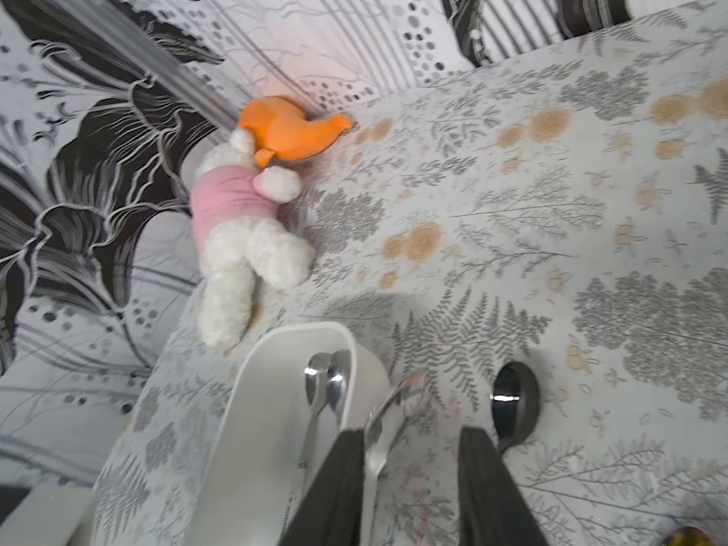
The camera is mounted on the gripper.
lateral gap from the fingertips to the spoon at (517, 386) = 7.2 centimeters right
forward reach from the fingertips to the spoon at (517, 386) = 14.6 centimeters
